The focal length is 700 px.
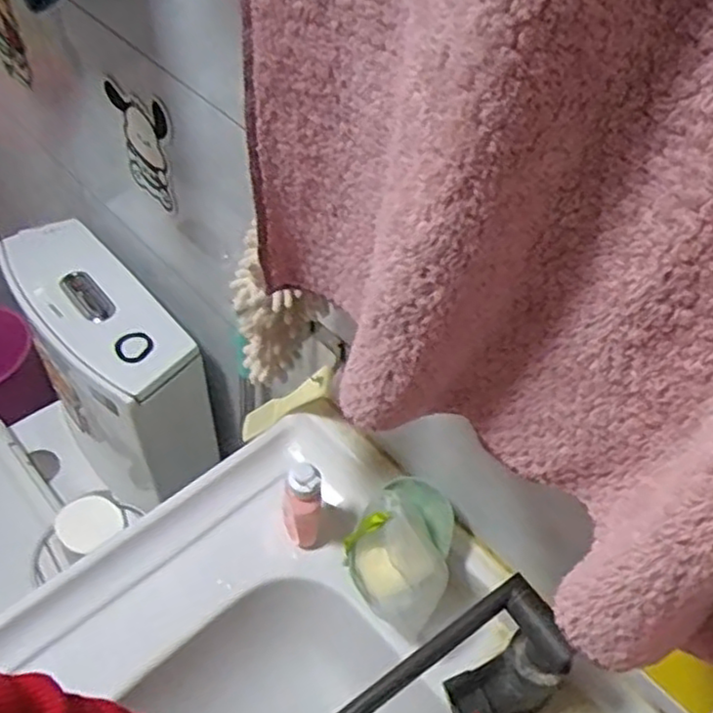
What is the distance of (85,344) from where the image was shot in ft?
3.08

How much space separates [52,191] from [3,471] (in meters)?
0.56

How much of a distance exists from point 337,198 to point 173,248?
773 millimetres

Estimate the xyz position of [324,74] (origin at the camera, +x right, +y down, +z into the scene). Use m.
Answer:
(-0.015, -0.133, 0.333)

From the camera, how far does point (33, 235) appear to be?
1016 mm

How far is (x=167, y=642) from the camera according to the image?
63.8 cm

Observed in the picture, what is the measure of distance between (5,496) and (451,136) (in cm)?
107.6

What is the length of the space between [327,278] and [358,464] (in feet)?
1.18

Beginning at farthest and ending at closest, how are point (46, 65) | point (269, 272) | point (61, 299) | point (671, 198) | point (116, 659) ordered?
1. point (46, 65)
2. point (61, 299)
3. point (116, 659)
4. point (269, 272)
5. point (671, 198)

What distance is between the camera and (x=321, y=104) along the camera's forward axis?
13.55 inches

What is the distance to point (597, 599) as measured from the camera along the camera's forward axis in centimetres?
28.7

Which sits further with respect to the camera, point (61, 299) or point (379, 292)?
point (61, 299)

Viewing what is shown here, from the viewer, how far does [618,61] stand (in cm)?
21.7

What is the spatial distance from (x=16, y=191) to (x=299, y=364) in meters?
0.94

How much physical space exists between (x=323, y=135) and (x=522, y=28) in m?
0.17

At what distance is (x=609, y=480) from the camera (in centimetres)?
33.3

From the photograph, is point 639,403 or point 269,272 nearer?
point 639,403

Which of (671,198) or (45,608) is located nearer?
(671,198)

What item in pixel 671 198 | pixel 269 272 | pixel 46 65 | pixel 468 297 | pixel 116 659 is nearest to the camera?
pixel 671 198

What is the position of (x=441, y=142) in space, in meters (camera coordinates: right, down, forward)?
(0.030, -0.074, 0.244)

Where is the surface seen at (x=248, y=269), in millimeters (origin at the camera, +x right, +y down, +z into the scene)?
(-75, -61, 488)

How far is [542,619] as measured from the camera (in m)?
0.52

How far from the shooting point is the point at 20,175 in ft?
4.45
